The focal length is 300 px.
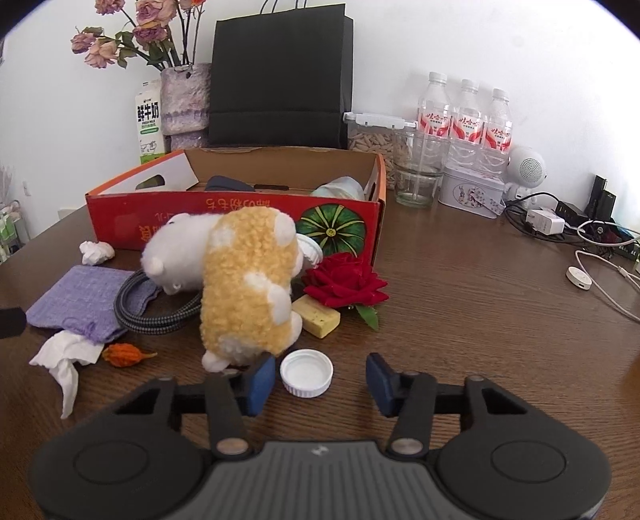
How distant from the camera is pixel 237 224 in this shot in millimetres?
174

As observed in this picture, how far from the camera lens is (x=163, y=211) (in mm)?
246

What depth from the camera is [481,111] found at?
0.412 metres

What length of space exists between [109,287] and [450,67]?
629 mm

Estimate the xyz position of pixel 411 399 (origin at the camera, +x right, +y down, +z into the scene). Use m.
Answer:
(0.026, 0.031, 0.078)

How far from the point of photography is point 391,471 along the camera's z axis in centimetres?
4.8

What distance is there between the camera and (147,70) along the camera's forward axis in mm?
516

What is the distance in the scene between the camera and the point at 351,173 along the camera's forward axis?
16.42 inches

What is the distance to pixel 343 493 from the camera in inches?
1.71

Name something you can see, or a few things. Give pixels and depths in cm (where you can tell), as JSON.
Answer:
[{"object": "yellow block", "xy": [316, 316], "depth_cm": 19.9}, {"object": "small orange fruit", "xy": [122, 355], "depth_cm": 16.0}, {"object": "open red cardboard box", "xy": [120, 220], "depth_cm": 26.1}, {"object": "tin", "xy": [472, 192], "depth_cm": 41.2}, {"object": "white bottle cap", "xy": [306, 373], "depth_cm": 16.8}, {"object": "glass jar", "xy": [416, 167]}]

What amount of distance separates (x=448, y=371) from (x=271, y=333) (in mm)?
117

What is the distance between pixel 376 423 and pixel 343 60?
1.589ft

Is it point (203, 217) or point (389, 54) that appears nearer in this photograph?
point (203, 217)

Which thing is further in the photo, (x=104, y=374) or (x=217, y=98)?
(x=217, y=98)

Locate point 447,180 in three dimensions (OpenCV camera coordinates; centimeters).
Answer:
(20.0, -17.4, 42.1)

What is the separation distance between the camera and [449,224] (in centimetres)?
37.6

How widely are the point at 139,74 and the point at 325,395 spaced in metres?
0.879

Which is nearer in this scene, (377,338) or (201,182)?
(377,338)
